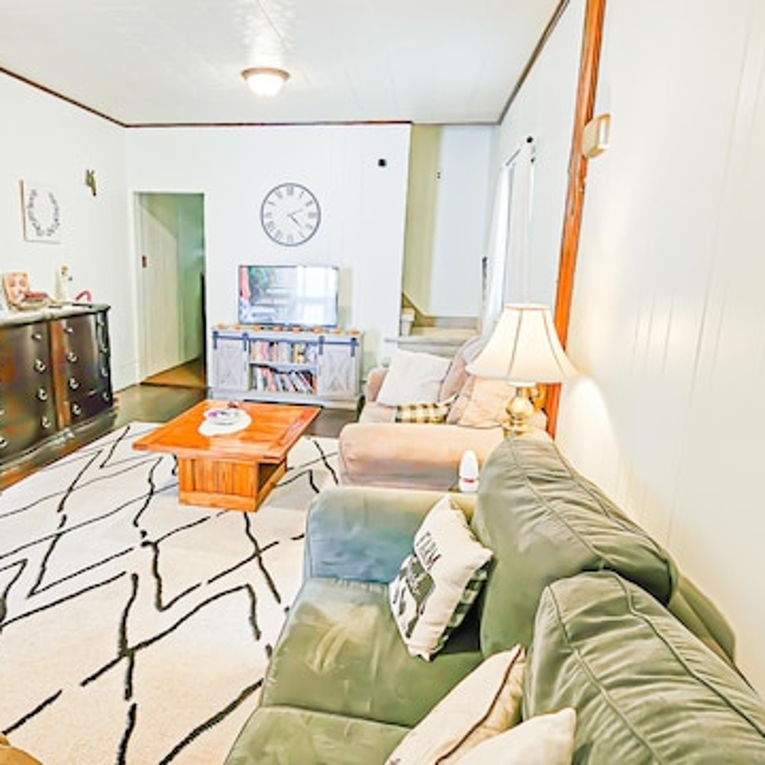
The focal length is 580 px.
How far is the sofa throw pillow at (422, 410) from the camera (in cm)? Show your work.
Opposite edges: (393, 416), (450, 411)
Real size ≈ 29.0 cm
Apparent size = √((450 - 393)² + (416 - 411)²) = 57 px
Depth = focal length · real size / apparent size = 580 · 29.0 / 57 = 295.1 cm
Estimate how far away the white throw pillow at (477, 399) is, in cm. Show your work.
Opposite edges: (449, 422), (514, 389)
Real size ≈ 33.4 cm
Apparent size = √((514 - 449)² + (422 - 389)²) = 73 px
Depth = focal length · real size / apparent size = 580 · 33.4 / 73 = 265.4 cm
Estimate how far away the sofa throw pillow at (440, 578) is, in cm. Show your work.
Opposite edges: (468, 521), (404, 645)
Real size ≈ 32.8 cm
Apparent size = √((468 - 404)² + (645 - 521)²) = 140 px
Depth = focal length · real size / apparent size = 580 · 32.8 / 140 = 135.9 cm
